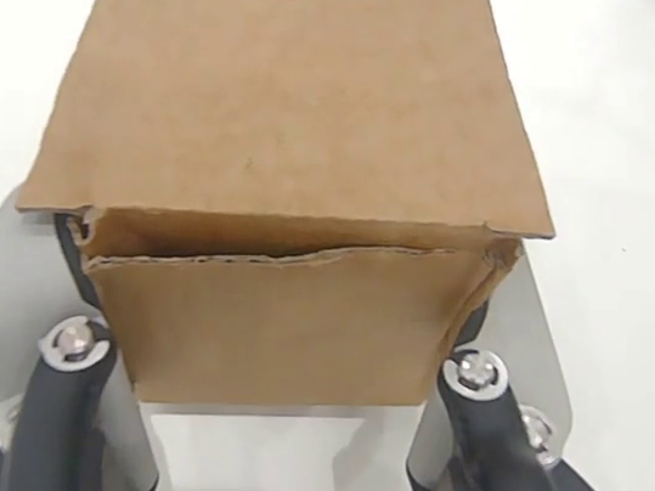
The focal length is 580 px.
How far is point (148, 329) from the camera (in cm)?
11.5
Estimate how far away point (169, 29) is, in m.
0.117
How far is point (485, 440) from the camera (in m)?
0.080
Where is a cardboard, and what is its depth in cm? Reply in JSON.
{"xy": [288, 144], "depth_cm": 10.0}
